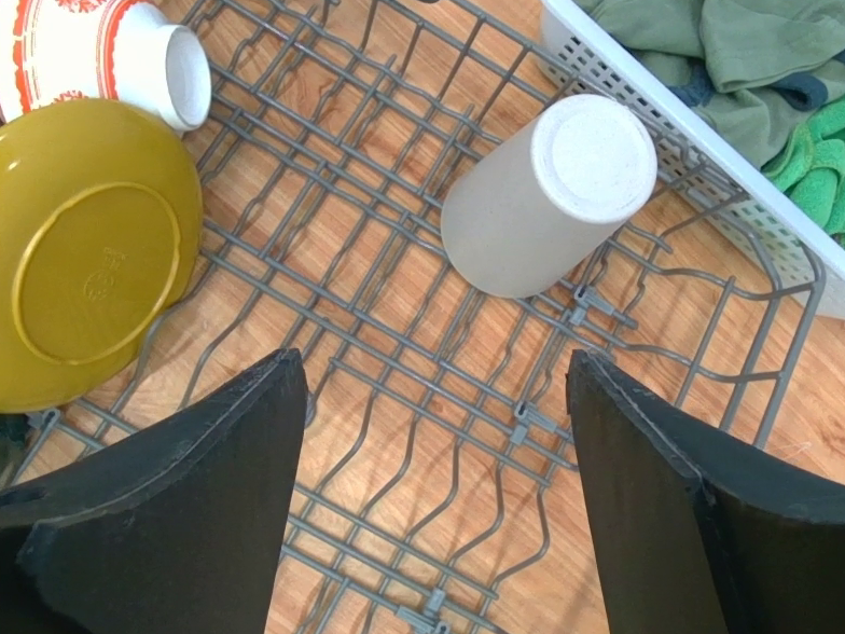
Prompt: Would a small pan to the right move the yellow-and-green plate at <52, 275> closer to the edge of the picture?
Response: Yes

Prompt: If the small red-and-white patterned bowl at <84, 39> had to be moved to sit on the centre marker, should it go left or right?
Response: Right

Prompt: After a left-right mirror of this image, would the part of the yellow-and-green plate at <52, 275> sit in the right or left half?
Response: Right

